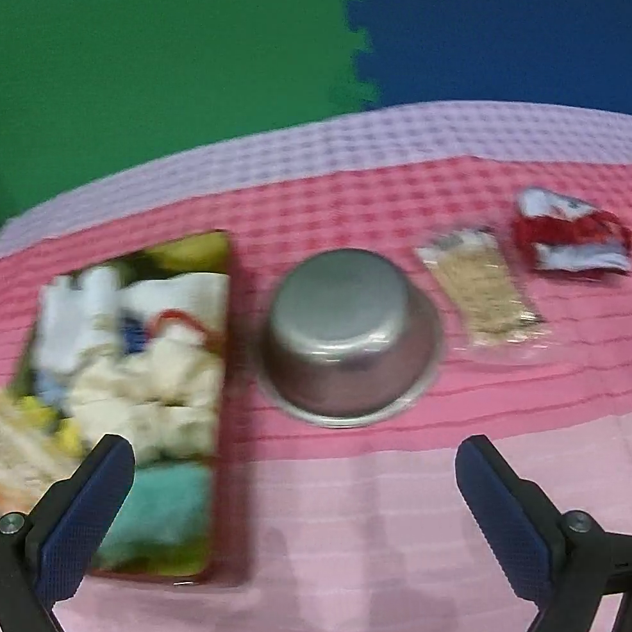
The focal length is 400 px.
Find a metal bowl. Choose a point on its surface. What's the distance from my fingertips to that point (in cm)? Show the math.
Where the fingertips would meet: pixel (294, 430), depth ≈ 13.1 cm
Metal bowl: pixel (352, 340), depth ≈ 21.1 cm
Forward = object depth - fingertip depth = 21.1 - 13.1 = 8.0 cm
Right of the fingertips ≈ 3.1 cm
Down from the fingertips ≈ -2.8 cm
Straight-line distance = √(forward² + right² + down²) = √(8.0² + 3.1² + (-2.8)²) = 9.0 cm
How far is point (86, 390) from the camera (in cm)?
20.4
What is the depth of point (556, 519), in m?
0.06
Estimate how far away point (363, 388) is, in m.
0.22
